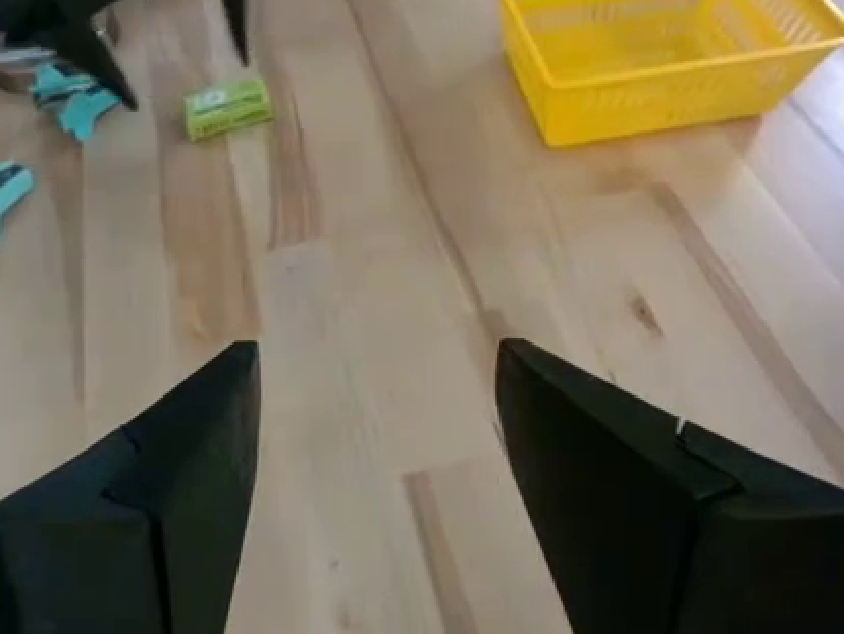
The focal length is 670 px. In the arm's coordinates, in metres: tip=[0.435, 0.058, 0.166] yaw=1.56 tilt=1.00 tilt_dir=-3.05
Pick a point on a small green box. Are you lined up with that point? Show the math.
Small green box: at (227, 107)
Spot straight below the gripper: (429, 582)
Offset right in the picture ≈ -0.095 m
Offset up in the picture ≈ 0.255 m
Picture right, in the arm's axes = (cos(yaw), sin(yaw)) = (cos(1.56), sin(1.56)) = (0.011, 1.000)
Picture up, in the arm's axes = (-sin(yaw), cos(yaw)) = (-1.000, 0.011)
Move = offset right · picture right + offset up · picture up = -0.095 · (0.011, 1.000) + 0.255 · (-1.000, 0.011) = (-0.256, -0.092) m
Goal = tip + move = (0.435, 0.058) + (-0.256, -0.092) = (0.179, -0.034) m
Distance to move = √((-0.256)² + (-0.092)²) = 0.272 m
Lined up (within 0.02 m)? 0.272 ≥ 0.02, so no
